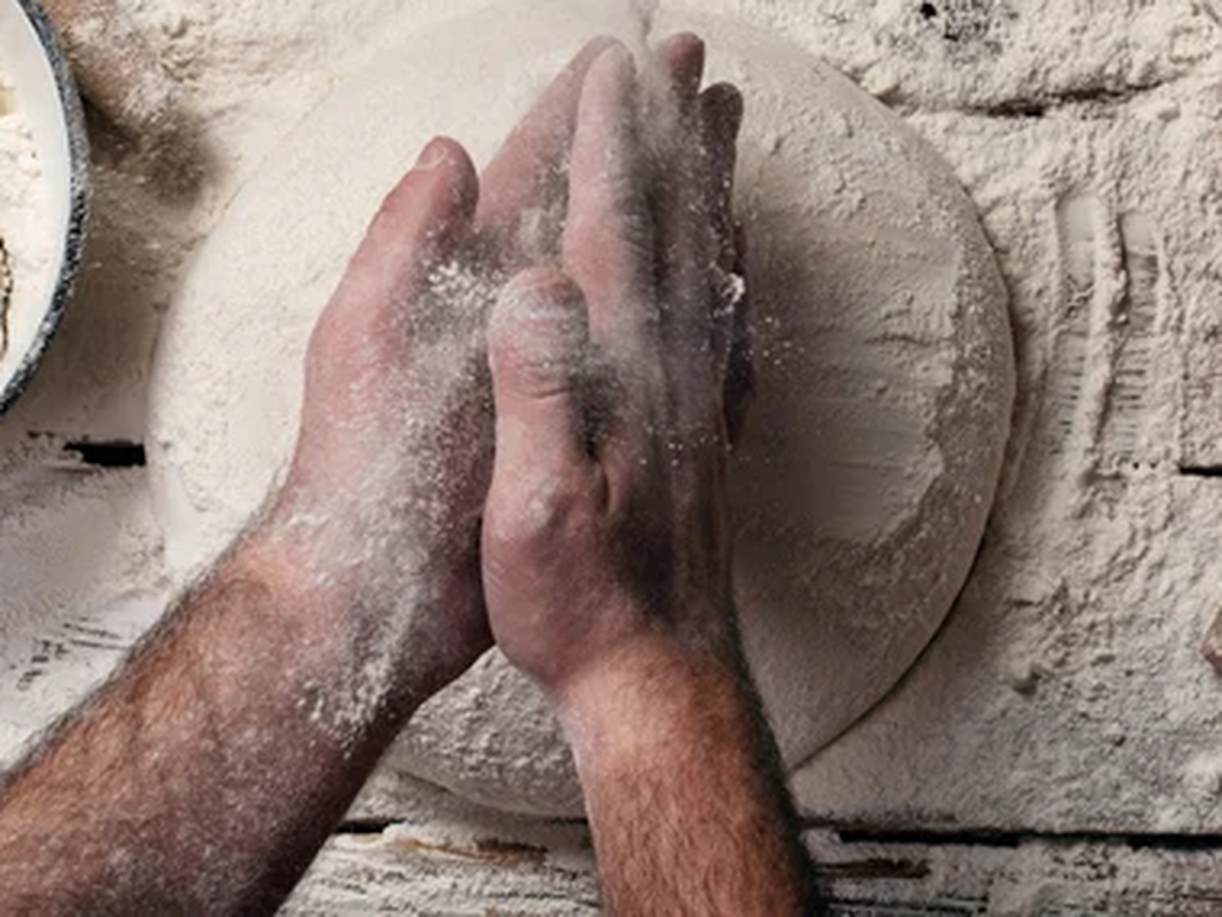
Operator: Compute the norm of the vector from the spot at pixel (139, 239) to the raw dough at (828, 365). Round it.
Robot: Straight line: 21 cm.
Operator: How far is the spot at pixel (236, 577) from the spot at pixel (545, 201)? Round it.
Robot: It's about 13 cm.
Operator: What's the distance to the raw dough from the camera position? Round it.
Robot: The raw dough sits about 86 cm away.
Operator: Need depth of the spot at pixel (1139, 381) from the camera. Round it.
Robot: It's 93 cm away.
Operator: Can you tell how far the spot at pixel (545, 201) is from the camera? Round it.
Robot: I'd estimate 82 cm.
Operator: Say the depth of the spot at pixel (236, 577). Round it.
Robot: 82 cm from the camera.
